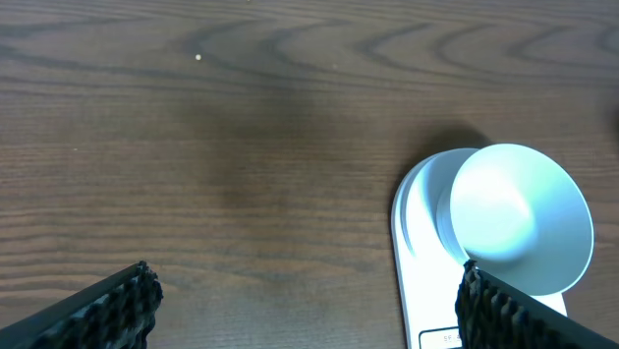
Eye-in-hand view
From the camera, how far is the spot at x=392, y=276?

301 mm.

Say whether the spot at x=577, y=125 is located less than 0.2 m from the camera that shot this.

No.

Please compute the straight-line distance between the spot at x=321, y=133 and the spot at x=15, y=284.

298 mm.

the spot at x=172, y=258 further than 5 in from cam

Yes.

